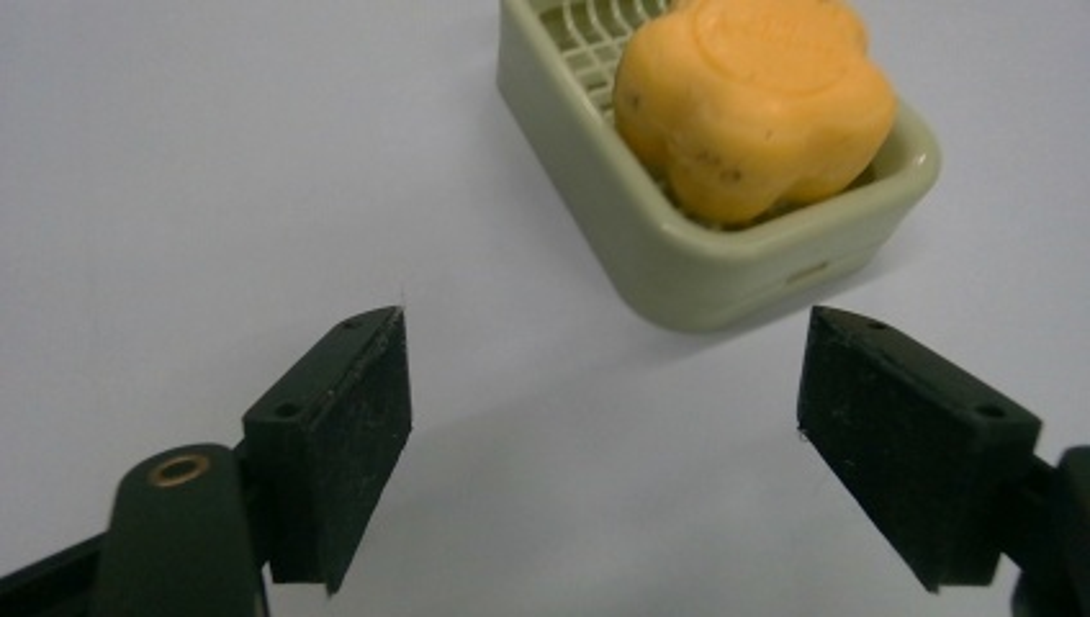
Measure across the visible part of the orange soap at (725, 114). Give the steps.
Actual size ~ 6.5 cm
Endpoints: (615, 114), (895, 114)
Apparent size = 895 - 615 = 280 px
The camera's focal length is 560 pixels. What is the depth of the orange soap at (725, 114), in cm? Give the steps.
Depth = focal length * actual size / apparent size = 560 * 6.5 / 280 = 13.0 cm
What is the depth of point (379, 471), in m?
0.082
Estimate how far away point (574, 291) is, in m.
0.154
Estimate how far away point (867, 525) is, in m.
0.127
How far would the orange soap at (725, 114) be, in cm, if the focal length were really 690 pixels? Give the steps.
Depth = focal length * actual size / apparent size = 690 * 6.5 / 280 = 16.0 cm
